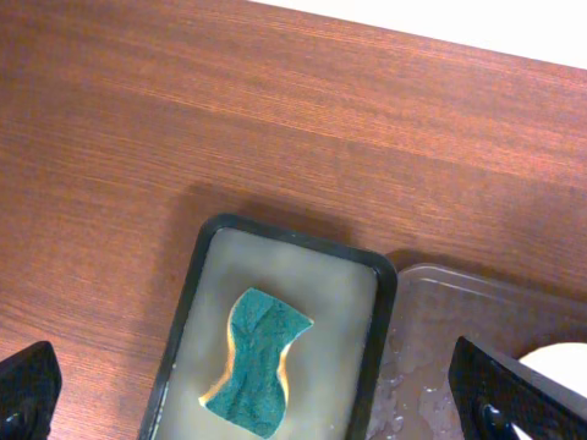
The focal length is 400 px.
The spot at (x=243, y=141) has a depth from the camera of four hundred thirty-four millimetres.
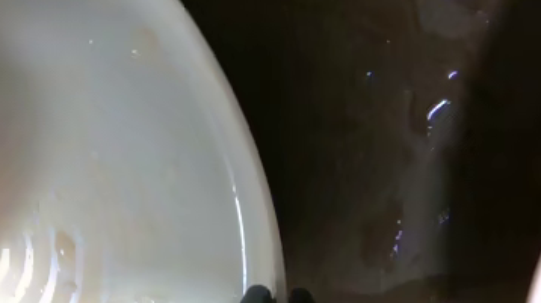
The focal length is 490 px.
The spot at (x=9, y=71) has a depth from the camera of one hundred sixteen millimetres.
